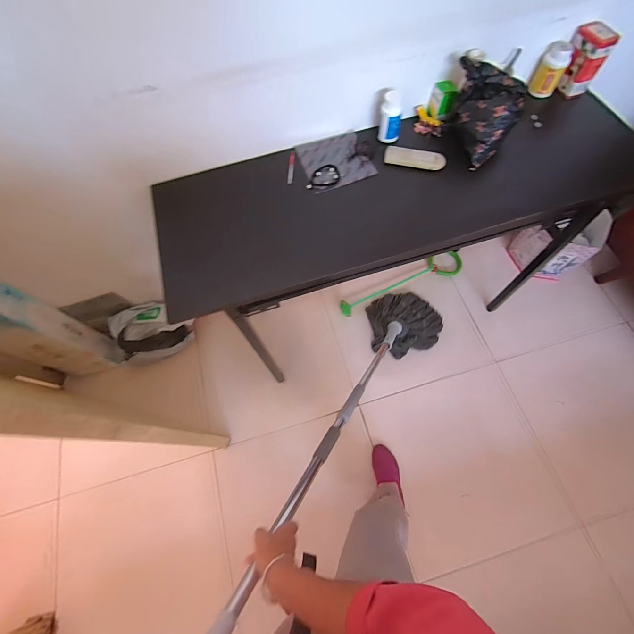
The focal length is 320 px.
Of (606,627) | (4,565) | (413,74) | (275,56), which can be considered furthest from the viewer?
(4,565)

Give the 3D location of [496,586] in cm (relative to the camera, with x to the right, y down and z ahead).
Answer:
(71.1, 106.8, 128.3)

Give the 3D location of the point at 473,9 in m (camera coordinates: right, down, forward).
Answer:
(0.372, -0.731, 0.770)

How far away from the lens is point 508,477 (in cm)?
130.8

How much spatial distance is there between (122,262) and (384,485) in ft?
4.41

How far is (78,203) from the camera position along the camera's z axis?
3.920 ft

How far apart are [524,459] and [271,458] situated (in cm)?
99.0

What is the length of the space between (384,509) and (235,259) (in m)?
0.71

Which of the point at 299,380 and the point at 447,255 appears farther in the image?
the point at 447,255

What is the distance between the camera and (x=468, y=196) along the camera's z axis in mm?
855

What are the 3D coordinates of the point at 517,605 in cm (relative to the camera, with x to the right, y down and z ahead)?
(76.0, 109.5, 123.0)

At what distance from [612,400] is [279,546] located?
1334mm

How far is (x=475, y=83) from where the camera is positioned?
741 millimetres

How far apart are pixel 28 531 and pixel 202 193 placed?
59.08 inches

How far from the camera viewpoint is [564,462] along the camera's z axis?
1193mm

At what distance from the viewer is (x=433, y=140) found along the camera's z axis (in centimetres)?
85.0

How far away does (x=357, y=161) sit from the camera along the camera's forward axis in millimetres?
819

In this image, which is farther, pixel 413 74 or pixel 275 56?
pixel 275 56

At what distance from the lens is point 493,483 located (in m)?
1.35

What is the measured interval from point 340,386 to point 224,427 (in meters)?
0.51

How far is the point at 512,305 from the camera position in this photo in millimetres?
1393

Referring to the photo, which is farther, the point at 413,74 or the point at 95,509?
the point at 95,509

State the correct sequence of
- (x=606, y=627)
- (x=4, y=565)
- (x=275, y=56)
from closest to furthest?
(x=275, y=56) → (x=606, y=627) → (x=4, y=565)
